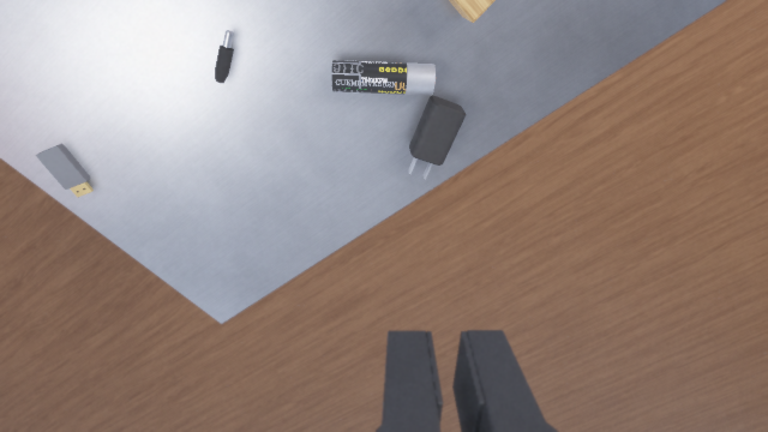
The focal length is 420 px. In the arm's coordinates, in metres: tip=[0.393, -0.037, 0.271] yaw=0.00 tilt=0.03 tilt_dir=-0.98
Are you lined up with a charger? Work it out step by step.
Charger: pixel (436, 132)
Going straight down, the gripper lands at: (392, 104)
Error right in the image: about 0.031 m
Error up in the image: about -0.013 m
Image right, in the arm's axes = (cos(yaw), sin(yaw)) = (cos(0.00), sin(0.00)) = (1.000, 0.000)
Image up, in the arm's axes = (-sin(yaw), cos(yaw)) = (0.000, 1.000)
Move = error right * image right + error up * image up = 0.031 * (1.000, 0.000) + (-0.013) * (0.000, 1.000) = (0.031, -0.013) m
Target = tip + move = (0.393, -0.037) + (0.031, -0.013) = (0.424, -0.050) m
Distance to move = sqrt(0.031^2 + (-0.013)^2) = 0.034 m
Lined up (within 0.02 m)? 0.034 >= 0.02, so no
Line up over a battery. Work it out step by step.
Battery: pixel (383, 77)
Going straight down, the gripper lands at: (392, 104)
Error right in the image: about -0.008 m
Error up in the image: about 0.025 m
Image right, in the arm's axes = (cos(yaw), sin(yaw)) = (cos(0.00), sin(0.00)) = (1.000, 0.000)
Image up, in the arm's axes = (-sin(yaw), cos(yaw)) = (0.000, 1.000)
Move = error right * image right + error up * image up = -0.008 * (1.000, 0.000) + 0.025 * (0.000, 1.000) = (-0.008, 0.025) m
Target = tip + move = (0.393, -0.037) + (-0.008, 0.025) = (0.385, -0.012) m
Distance to move = sqrt((-0.008)^2 + 0.025^2) = 0.026 m
Lined up to begin with (within 0.02 m)? 0.026 >= 0.02, so no
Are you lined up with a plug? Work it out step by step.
Plug: pixel (225, 58)
Going straight down, the gripper lands at: (392, 104)
Error right in the image: about -0.114 m
Error up in the image: about 0.034 m
Image right, in the arm's axes = (cos(yaw), sin(yaw)) = (cos(0.00), sin(0.00)) = (1.000, 0.000)
Image up, in the arm's axes = (-sin(yaw), cos(yaw)) = (0.000, 1.000)
Move = error right * image right + error up * image up = -0.114 * (1.000, 0.000) + 0.034 * (0.000, 1.000) = (-0.114, 0.034) m
Target = tip + move = (0.393, -0.037) + (-0.114, 0.034) = (0.279, -0.003) m
Distance to move = sqrt((-0.114)^2 + 0.034^2) = 0.119 m
Lined up (within 0.02 m)? 0.119 >= 0.02, so no
